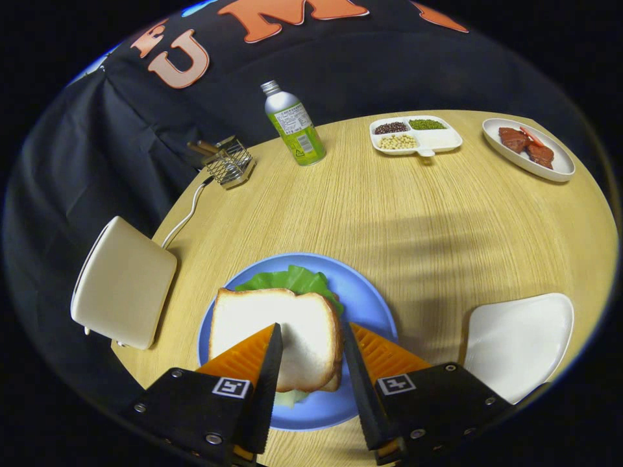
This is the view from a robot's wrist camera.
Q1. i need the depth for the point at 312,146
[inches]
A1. 14.3 in

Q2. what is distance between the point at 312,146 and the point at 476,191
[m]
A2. 0.286 m

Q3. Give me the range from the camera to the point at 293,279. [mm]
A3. 212 mm

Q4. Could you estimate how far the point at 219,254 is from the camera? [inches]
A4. 13.0 in

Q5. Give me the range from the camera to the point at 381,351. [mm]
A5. 95 mm

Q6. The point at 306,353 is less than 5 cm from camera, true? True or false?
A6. false

